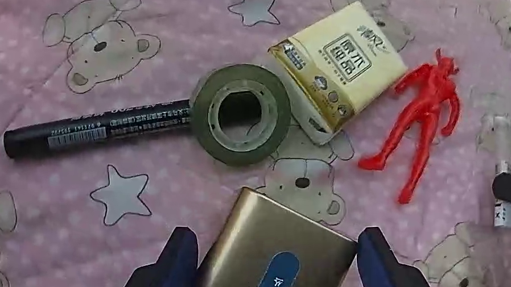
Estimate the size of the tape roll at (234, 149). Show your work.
Actual size ≈ 4.8 cm
Opposite edges: (240, 64), (240, 165)
Apparent size = 165 - 64 = 101 px
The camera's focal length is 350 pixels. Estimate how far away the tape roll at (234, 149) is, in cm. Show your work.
Distance = focal length * actual size / apparent size = 350 * 4.8 / 101 = 16.6 cm
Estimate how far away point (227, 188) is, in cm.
16.7
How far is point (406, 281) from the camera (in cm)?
8.7
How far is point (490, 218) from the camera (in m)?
0.214
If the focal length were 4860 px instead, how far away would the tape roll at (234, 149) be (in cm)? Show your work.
Distance = focal length * actual size / apparent size = 4860 * 4.8 / 101 = 231.0 cm
